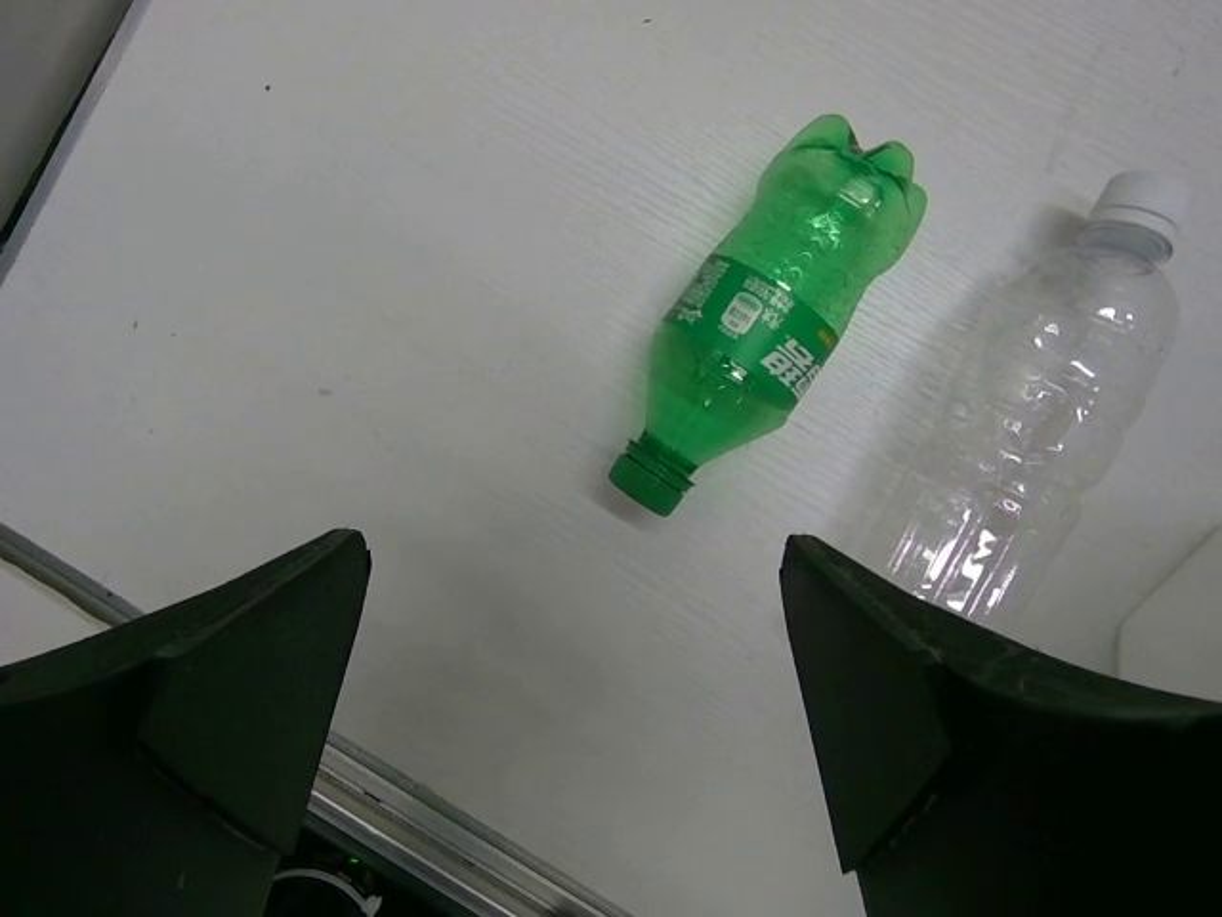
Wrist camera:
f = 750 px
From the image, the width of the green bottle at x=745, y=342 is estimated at 6 centimetres.
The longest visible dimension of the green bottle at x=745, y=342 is 16 centimetres.
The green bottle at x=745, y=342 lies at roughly 26 centimetres from the camera.
